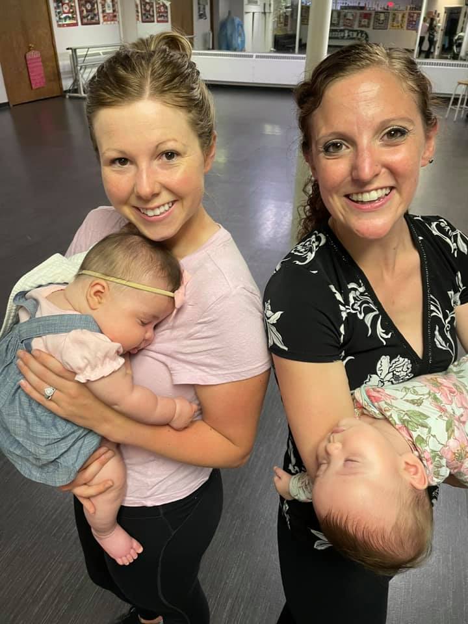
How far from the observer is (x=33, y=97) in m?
9.48

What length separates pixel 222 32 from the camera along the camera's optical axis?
39.1 feet

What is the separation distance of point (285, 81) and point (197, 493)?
457 inches

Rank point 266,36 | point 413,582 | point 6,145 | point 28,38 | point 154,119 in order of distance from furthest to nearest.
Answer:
point 266,36 → point 28,38 → point 6,145 → point 413,582 → point 154,119

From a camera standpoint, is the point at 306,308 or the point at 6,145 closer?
the point at 306,308

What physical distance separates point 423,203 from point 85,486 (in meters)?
4.99

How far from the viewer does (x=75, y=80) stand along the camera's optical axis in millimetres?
10172

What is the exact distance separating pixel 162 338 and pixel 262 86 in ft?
39.0

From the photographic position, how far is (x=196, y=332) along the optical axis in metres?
0.94

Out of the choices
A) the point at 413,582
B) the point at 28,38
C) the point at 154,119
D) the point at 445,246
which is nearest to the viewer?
the point at 154,119

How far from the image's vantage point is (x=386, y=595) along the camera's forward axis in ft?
3.65

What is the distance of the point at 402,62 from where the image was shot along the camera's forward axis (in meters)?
0.98

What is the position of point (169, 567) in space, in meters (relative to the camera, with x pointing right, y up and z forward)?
(-0.15, -0.62, 1.12)

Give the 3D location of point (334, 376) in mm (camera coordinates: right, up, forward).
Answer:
(209, -134, 962)

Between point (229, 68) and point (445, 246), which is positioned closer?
point (445, 246)

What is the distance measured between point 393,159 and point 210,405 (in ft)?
2.07

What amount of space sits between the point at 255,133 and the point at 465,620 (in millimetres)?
7284

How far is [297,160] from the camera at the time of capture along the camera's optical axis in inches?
104

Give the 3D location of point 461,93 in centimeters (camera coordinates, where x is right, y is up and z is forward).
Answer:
(441, 424, 898)

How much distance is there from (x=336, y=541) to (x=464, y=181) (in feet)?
19.5

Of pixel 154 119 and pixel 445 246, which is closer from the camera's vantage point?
pixel 154 119

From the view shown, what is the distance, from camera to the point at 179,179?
3.04 ft

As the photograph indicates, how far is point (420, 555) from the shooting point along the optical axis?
0.93 metres
